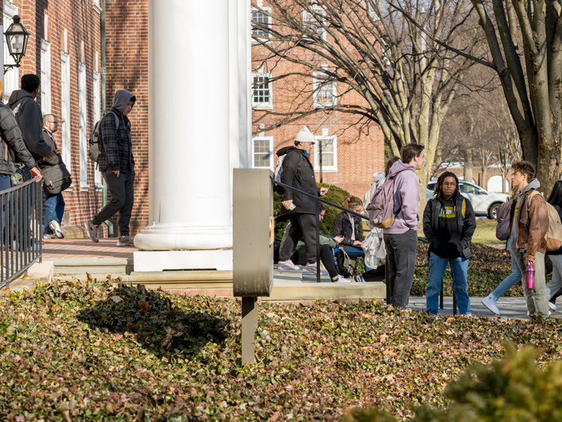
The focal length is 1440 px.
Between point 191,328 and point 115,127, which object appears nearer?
point 191,328

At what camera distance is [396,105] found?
40.5 meters

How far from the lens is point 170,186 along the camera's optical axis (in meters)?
13.7

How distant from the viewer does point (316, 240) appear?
16.0 metres

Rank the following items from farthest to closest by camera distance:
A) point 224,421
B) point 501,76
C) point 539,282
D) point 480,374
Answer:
point 501,76
point 539,282
point 224,421
point 480,374

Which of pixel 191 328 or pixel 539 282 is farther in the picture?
pixel 539 282

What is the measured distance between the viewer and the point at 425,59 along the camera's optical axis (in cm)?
4299

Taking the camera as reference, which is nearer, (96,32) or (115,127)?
(115,127)

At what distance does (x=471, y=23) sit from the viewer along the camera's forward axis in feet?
132

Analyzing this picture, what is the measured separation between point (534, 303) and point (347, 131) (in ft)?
180

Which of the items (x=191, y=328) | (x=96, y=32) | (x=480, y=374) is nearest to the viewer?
(x=480, y=374)

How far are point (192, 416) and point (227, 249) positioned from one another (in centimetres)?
595

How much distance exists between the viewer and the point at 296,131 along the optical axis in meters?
68.9

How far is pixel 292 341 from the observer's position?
11.9m

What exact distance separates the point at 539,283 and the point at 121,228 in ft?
20.1

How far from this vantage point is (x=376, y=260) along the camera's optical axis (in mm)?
18669

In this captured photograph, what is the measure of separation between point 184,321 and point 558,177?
12.1 m

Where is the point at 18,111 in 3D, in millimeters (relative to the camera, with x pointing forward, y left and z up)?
(15796, 2879, 1093)

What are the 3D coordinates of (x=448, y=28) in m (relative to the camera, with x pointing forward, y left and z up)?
(41.21, -4.80, 5.21)

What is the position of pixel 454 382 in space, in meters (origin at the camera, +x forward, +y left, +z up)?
(4.02, -0.49, -0.48)

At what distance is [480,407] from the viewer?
11.5ft

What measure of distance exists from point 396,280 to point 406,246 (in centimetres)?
40

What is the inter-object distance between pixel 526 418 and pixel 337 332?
30.8ft
